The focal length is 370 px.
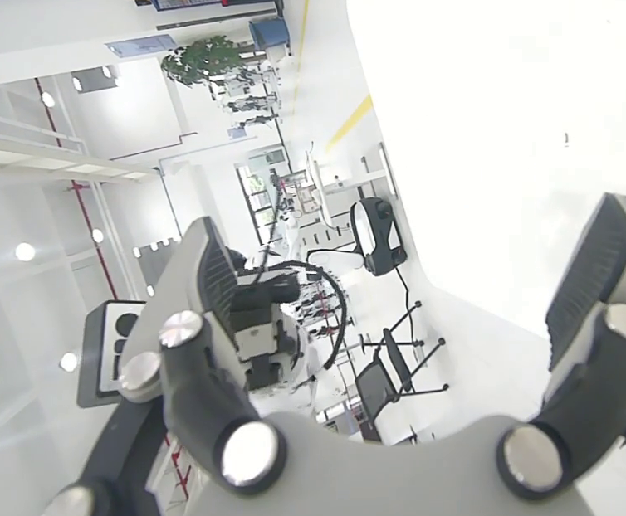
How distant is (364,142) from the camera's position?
3.25m

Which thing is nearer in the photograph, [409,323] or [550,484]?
[550,484]

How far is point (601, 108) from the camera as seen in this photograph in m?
0.20

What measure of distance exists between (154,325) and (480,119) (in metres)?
0.37

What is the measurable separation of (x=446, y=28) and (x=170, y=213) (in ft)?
24.84

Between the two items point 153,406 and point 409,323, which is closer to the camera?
point 153,406

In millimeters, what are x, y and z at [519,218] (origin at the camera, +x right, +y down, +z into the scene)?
(216, -40, 349)

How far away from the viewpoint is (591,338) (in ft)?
0.21

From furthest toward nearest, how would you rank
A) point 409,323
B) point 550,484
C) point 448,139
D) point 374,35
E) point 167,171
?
point 167,171
point 409,323
point 374,35
point 448,139
point 550,484

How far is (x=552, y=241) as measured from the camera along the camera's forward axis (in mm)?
308

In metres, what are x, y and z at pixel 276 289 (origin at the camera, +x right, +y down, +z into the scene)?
(-0.023, 0.021, 0.302)

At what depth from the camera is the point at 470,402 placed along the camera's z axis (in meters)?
2.90

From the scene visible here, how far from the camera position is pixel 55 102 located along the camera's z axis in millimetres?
6709

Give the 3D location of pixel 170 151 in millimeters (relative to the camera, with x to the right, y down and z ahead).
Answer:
(-2409, -1958, 6987)

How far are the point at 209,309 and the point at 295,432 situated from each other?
0.141 feet

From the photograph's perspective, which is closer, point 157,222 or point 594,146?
point 594,146

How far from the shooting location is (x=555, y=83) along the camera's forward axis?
0.771 ft

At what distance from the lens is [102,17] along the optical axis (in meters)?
4.62

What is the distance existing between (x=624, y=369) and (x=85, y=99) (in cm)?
809.7

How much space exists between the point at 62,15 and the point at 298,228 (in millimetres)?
4005

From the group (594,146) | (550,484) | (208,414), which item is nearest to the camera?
(550,484)

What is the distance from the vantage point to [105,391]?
30.0 cm

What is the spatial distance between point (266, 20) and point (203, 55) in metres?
0.99
